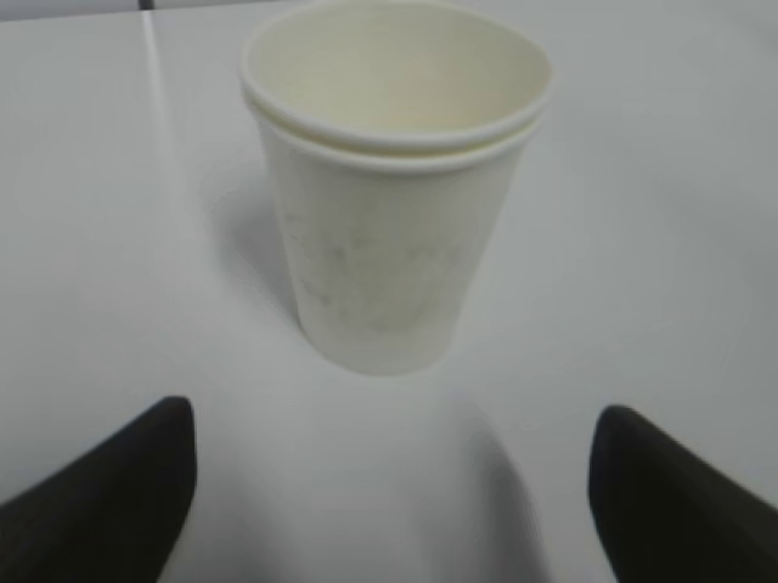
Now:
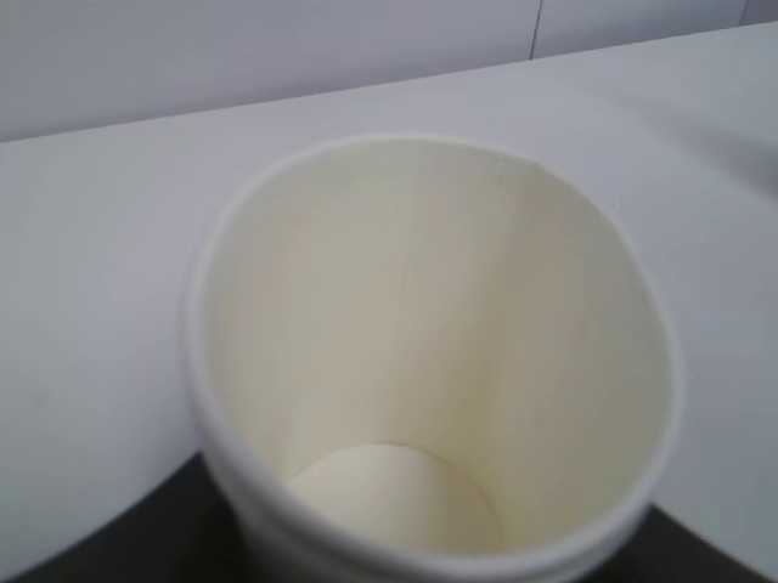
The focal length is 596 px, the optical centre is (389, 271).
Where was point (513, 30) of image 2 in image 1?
out of view
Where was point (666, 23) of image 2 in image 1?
out of view
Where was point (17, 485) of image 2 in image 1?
[259, 222]
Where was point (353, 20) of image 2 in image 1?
out of view
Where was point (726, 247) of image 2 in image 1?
out of view
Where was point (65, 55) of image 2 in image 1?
out of view
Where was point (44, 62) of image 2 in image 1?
out of view
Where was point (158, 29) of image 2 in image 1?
out of view
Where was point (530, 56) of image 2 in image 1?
out of view
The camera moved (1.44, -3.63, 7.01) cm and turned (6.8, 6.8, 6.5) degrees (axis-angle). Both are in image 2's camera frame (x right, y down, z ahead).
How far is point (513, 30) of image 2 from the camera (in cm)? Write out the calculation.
Match in image 1: out of view, so can't triangulate
Depth by eye ≈ 44.6 cm
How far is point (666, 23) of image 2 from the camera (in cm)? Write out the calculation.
Match in image 1: out of view, so can't triangulate
Depth by eye ≈ 54.5 cm
